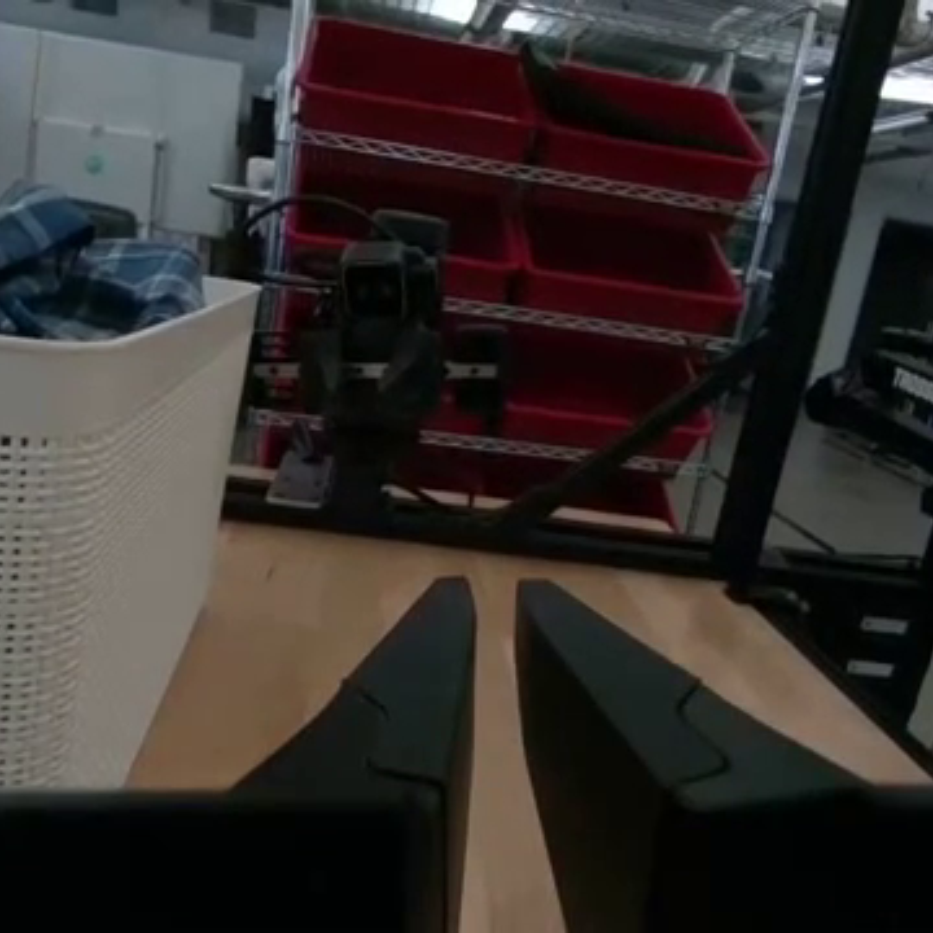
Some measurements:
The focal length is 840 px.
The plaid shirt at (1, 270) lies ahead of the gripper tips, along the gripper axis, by 17.5 centimetres.
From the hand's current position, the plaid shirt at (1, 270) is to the left.
